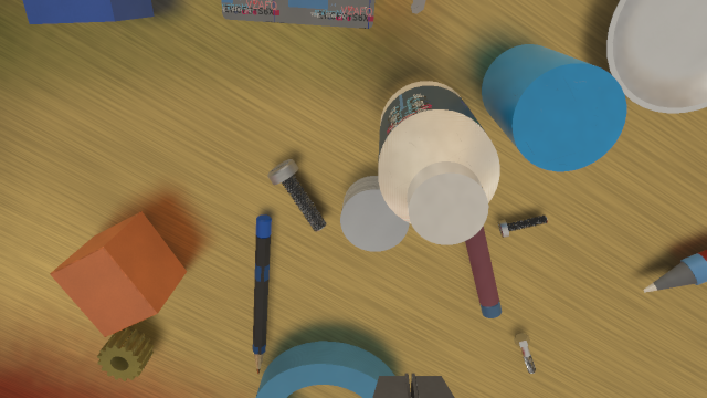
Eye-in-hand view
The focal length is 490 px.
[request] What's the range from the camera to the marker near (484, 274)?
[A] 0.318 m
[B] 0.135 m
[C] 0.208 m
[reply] A
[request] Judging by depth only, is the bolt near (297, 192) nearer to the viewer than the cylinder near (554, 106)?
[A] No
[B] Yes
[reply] A
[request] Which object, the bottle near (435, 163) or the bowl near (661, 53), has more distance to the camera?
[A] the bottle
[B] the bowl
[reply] B
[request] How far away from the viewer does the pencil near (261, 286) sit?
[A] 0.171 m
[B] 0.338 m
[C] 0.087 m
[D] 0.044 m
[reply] B
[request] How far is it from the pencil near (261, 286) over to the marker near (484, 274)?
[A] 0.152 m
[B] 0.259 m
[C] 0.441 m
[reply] A
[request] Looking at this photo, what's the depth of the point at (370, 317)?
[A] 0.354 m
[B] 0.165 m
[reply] A
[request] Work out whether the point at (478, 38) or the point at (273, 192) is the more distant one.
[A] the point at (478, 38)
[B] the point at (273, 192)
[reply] B
